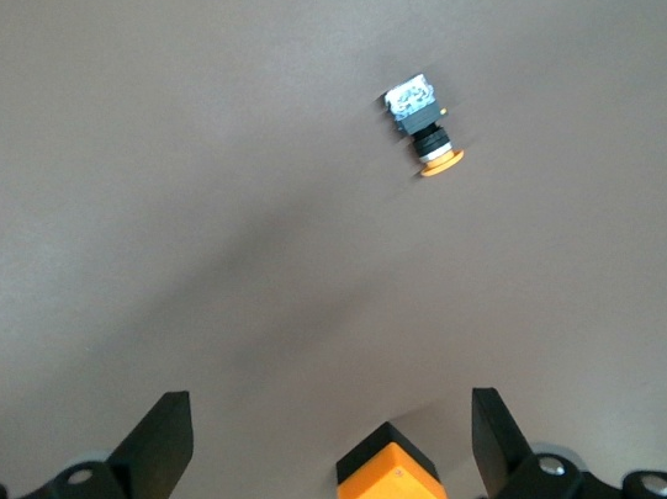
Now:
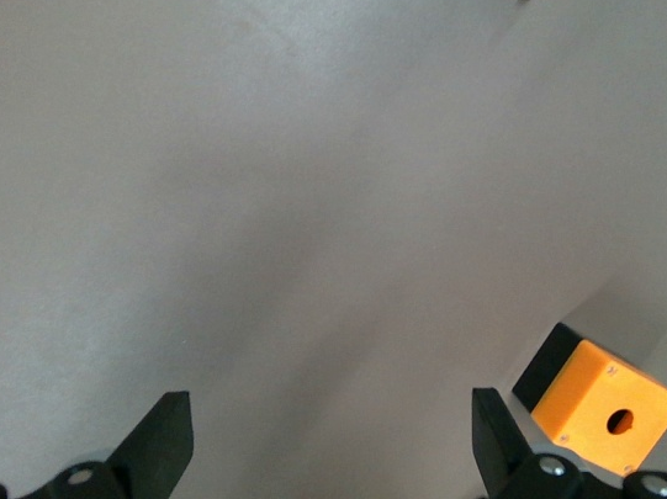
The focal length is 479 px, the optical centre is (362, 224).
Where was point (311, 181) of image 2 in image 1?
[219, 259]
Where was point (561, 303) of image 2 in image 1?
[392, 408]
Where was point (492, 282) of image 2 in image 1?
[340, 375]
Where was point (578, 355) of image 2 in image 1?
[384, 452]
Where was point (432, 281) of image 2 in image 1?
[292, 359]
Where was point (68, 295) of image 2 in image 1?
[9, 286]
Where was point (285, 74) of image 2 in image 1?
[222, 179]
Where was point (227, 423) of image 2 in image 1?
[99, 419]
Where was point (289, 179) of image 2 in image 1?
[203, 253]
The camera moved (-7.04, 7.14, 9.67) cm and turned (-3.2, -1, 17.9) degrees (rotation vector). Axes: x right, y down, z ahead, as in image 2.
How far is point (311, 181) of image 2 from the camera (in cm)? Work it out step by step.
In image 1: (219, 259)
Lens distortion: small
Corrected for the turn = (219, 259) rotated by (3.2, 1, -17.9) degrees = (242, 273)
Disparity in y = 273 − 181 = 92 px
Pixels from centre = 273 − 224 = 49 px
Depth = (focal length × move down − pixels from centre × move ahead) / disparity = (479 × 7.14 − 49 × 9.67) / 92 = (3420.06 − 473.83) / 92 = 2946.23 / 92 = 32.0 cm
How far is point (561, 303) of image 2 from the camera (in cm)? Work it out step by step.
In image 1: (392, 408)
Lens distortion: small
Corrected for the turn = (392, 408) rotated by (3.2, 1, -17.9) degrees = (450, 360)
Disparity in x = 450 − 561 = -111 px
Pixels from centre = 450 − 362 = 88 px
Depth = (focal length × move right − pixels from centre × move ahead) / disparity = (479 × (-7.04) − 88 × 9.67) / (-111) = (-3372.16 − 850.96) / (-111) = -4223.12 / (-111) = 38.0 cm
